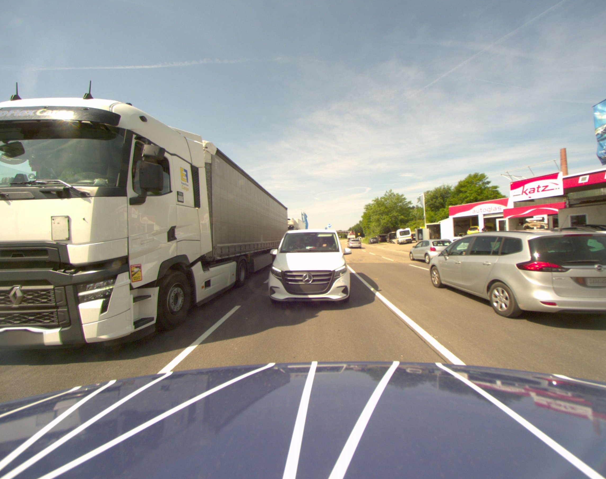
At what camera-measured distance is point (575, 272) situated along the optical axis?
307 cm

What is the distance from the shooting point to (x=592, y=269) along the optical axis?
2.89 m

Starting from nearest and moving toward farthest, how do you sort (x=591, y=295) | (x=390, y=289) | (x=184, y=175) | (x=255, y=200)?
(x=591, y=295) < (x=184, y=175) < (x=390, y=289) < (x=255, y=200)

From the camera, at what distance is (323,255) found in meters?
6.19

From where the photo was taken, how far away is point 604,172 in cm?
1327

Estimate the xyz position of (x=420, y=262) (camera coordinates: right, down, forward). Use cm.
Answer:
(731, 142, 1465)

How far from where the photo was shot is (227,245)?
7018 millimetres

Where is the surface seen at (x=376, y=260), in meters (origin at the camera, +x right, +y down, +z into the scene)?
(5.46, 1.54, 17.56)

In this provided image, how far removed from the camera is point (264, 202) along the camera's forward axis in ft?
37.8

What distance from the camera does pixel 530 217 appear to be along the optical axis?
26349 millimetres

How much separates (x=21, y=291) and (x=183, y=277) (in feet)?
6.87

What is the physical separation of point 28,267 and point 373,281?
866 centimetres

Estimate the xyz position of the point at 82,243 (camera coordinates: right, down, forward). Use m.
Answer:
(-2.69, 0.04, 3.11)

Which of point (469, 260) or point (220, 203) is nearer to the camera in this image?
point (469, 260)

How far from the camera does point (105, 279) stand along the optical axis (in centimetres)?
323

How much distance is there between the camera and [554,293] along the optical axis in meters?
3.26

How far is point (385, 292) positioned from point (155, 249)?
6.07 m

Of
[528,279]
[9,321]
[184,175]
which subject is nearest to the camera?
[9,321]

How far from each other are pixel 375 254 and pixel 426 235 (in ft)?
60.4

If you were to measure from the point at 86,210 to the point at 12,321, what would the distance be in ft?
5.22

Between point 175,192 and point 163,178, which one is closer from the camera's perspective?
point 163,178

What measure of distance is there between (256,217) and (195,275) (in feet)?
16.8

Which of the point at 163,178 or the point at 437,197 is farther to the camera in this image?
the point at 437,197
